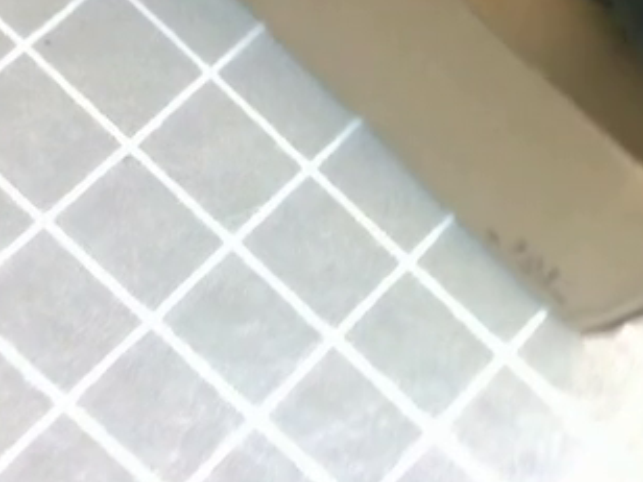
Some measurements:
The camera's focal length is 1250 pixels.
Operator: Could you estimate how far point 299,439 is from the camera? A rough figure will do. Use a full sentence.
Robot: Along the camera's viewing axis, point 299,439 is 424 millimeters out.
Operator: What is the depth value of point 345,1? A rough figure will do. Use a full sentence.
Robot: The distance between the camera and point 345,1 comes out to 393 millimeters.
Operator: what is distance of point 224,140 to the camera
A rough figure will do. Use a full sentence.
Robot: The estimated depth of point 224,140 from the camera is 448 millimeters.
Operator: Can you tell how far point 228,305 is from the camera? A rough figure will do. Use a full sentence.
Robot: Point 228,305 lies at roughly 433 millimeters from the camera.
